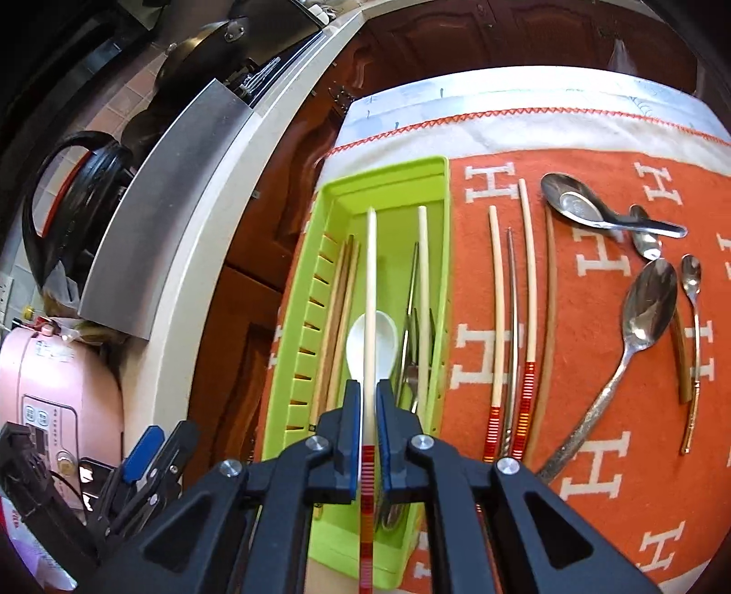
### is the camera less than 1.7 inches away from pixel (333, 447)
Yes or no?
No

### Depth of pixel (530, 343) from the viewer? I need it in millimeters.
154 millimeters

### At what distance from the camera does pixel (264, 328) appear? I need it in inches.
13.2 inches

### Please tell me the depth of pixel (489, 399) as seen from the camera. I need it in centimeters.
16.1 centimeters

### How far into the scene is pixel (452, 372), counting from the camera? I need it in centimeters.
17.8 centimeters

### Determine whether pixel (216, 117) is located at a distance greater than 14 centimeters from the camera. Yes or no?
Yes

